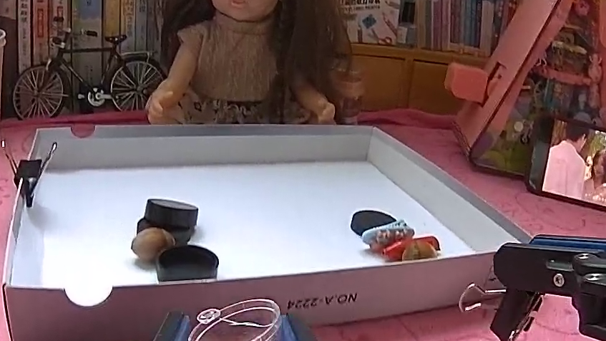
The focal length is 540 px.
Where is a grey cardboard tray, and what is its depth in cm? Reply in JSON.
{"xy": [275, 195], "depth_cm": 41.0}
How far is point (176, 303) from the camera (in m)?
0.233
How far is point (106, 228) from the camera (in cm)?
33.6
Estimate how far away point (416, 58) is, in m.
0.647
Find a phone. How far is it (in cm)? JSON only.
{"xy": [582, 163], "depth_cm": 45.5}
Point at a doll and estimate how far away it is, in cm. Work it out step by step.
Position in the image: (255, 44)
Edges: (162, 21), (344, 21)
Span in pixels = 344 - 162 = 182 px
True span ~ 18.3 cm
Distance = focal length * true span / span in pixels = 540 * 18.3 / 182 = 54.3 cm
